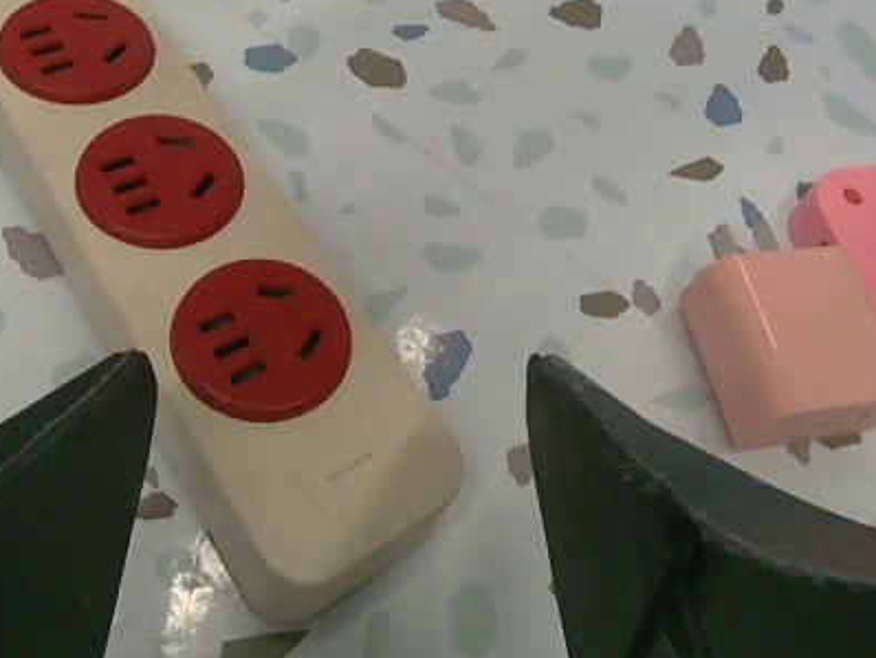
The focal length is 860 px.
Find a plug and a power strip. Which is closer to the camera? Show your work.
Plug: at (800, 357), depth ~ 19.9 cm
Power strip: at (311, 454), depth ~ 16.5 cm
Compare the depths: 16.5 < 19.9
Closer: power strip
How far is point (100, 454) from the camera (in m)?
0.120
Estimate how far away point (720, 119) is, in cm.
27.5
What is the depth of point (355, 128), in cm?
24.9
